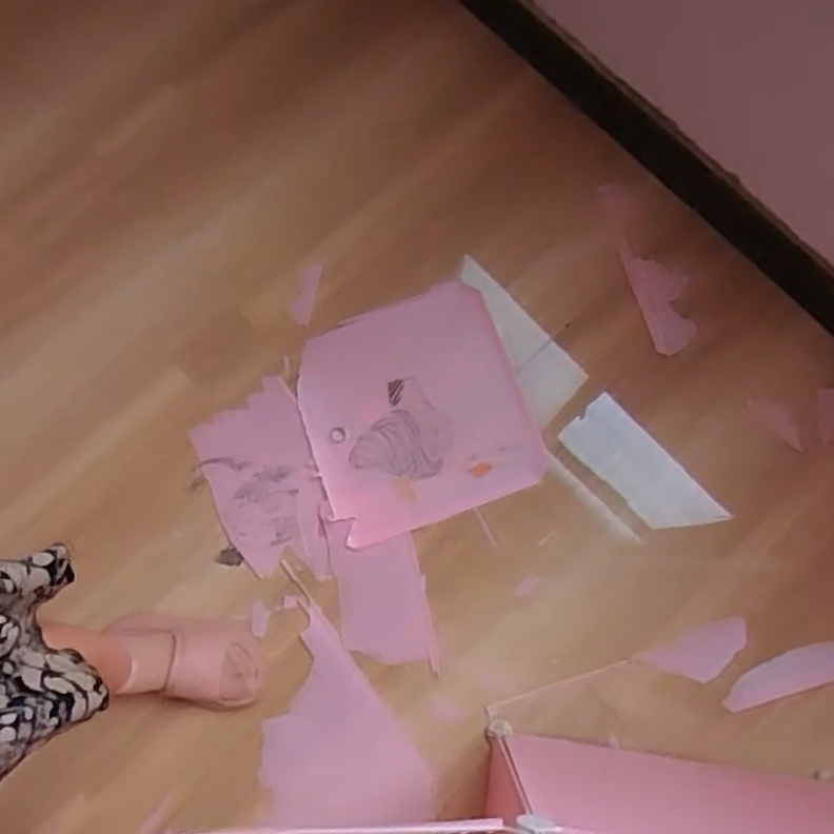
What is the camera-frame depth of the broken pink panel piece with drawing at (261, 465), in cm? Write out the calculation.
Edge pixels: (264, 378), (323, 579)
Physical span parallel to the image plane ≈ 31.8 cm
Span in the image = √((323 - 264)² + (579 - 378)²) = 209 px
Focal length ≈ 690 px
Depth = focal length · physical span / span in the image = 690 · 31.8 / 209 = 105.0 cm
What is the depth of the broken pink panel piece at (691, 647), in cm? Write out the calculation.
Edge pixels: (642, 662), (742, 618)
Physical span parallel to the image plane ≈ 15.8 cm
Span in the image = √((742 - 642)² + (662 - 618)²) = 109 px
Depth = focal length · physical span / span in the image = 690 · 15.8 / 109 = 100.0 cm
